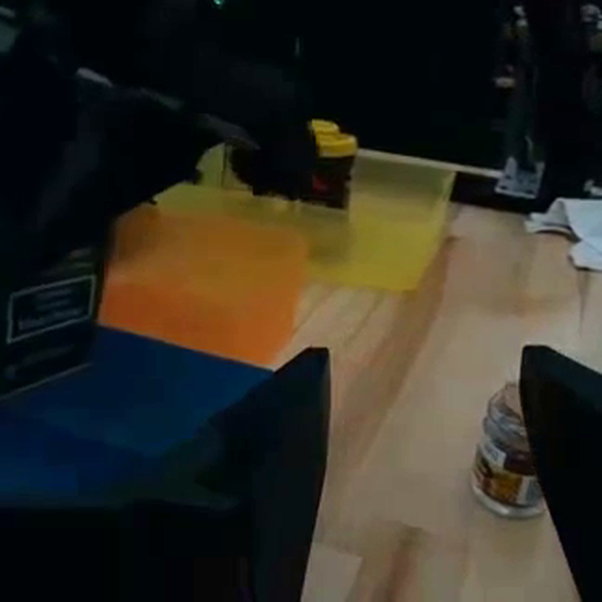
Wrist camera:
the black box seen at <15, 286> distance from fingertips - 0.19 meters
